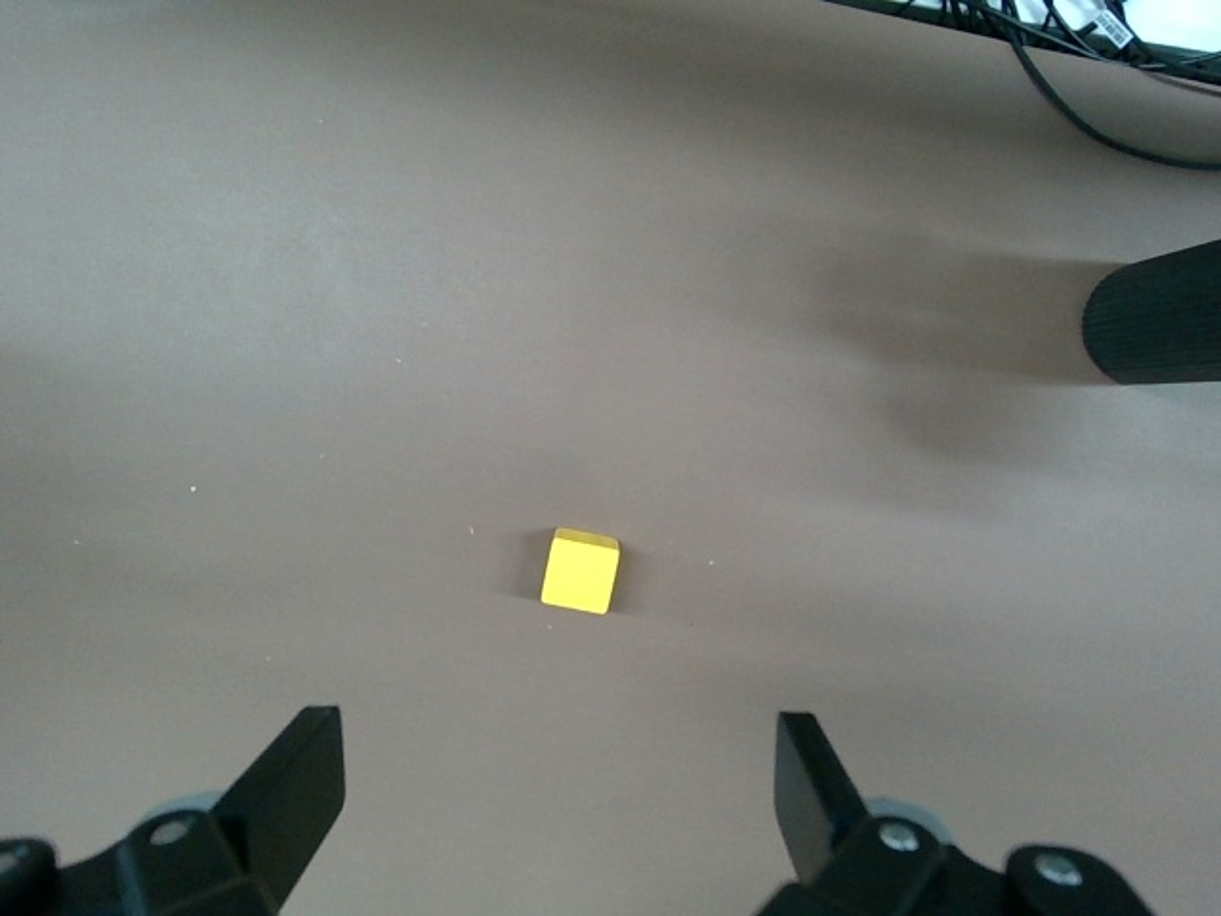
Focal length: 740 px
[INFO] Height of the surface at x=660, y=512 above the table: 0.0 cm
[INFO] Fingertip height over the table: 42.1 cm
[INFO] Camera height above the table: 57.9 cm
